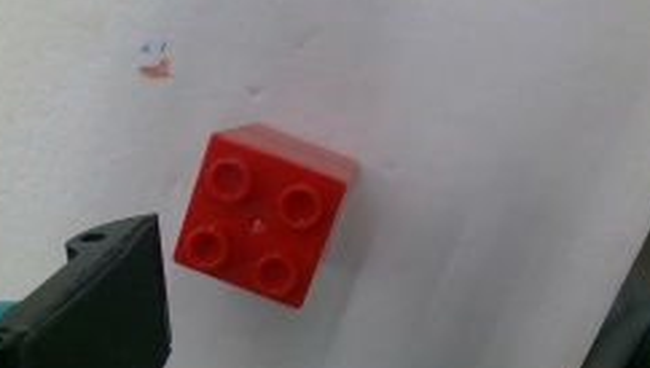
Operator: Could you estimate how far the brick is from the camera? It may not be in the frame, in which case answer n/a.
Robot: Approx. 0.127 m
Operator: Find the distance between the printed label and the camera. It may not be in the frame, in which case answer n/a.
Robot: n/a
